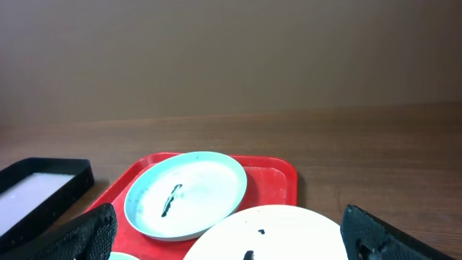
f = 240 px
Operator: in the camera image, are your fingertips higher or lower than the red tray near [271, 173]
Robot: lower
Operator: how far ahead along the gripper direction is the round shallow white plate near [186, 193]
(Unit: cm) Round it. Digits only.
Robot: 23
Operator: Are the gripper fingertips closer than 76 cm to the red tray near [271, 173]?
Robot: yes
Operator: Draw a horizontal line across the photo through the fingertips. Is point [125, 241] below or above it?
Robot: below
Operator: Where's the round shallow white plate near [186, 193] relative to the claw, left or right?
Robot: left
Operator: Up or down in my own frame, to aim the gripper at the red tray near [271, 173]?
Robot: down
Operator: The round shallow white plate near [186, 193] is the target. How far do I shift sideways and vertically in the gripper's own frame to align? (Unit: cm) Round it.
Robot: 7 to the left, 18 down
